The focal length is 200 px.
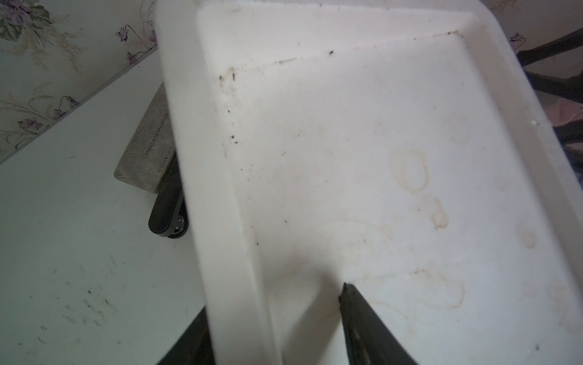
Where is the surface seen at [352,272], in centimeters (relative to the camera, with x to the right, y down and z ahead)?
(3.1, 4.2, 9.9)

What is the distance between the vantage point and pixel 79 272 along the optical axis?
11.55 inches

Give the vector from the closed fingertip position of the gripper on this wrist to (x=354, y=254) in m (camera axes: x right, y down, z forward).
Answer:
(0.032, -0.016, 0.005)

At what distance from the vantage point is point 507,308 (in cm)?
10.6

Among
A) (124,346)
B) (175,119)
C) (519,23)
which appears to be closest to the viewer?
(175,119)

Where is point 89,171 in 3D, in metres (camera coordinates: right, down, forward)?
(-0.312, -0.013, 0.320)

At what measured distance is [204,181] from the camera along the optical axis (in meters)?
0.068

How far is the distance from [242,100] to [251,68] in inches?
0.71

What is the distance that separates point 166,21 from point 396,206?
5.02 inches

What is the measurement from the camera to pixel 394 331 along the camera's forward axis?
0.318ft

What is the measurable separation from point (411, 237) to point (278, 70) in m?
0.107

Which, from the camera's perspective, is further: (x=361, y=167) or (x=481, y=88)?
(x=481, y=88)

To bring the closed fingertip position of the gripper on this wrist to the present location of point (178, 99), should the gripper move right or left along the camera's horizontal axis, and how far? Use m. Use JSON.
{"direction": "left", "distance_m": 0.039}

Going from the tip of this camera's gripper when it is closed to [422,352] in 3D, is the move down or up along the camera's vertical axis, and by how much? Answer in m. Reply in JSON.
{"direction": "down", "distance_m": 0.026}

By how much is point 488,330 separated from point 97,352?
42.8 centimetres

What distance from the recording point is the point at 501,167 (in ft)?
0.399

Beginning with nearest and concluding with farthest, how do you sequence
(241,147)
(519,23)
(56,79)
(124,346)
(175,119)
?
1. (175,119)
2. (241,147)
3. (124,346)
4. (56,79)
5. (519,23)

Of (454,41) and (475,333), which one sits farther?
(454,41)

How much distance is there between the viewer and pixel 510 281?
110 millimetres

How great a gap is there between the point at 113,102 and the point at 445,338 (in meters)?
0.486

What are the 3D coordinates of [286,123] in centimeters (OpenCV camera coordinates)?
(-0.1, -2.7, 10.5)

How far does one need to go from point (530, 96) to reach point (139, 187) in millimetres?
410

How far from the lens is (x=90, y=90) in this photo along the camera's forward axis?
35.8 cm

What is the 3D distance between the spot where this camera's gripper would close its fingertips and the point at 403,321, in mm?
57

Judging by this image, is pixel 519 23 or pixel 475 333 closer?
pixel 475 333

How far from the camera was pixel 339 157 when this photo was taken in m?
0.108

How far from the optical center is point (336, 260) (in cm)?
9.9
